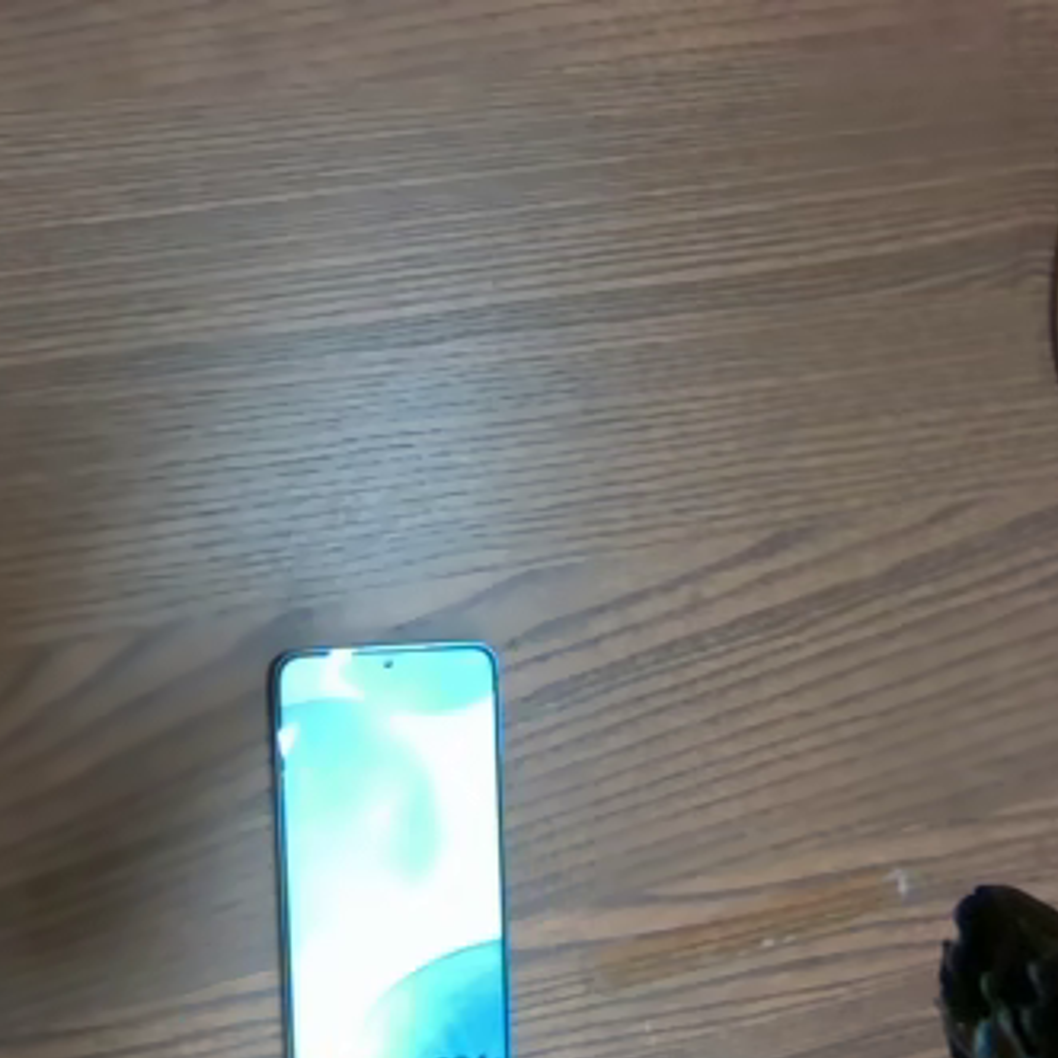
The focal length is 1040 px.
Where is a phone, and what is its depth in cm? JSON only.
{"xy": [417, 957], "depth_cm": 34.5}
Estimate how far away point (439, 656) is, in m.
0.345
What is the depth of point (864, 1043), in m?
0.388
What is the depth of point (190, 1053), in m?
0.341
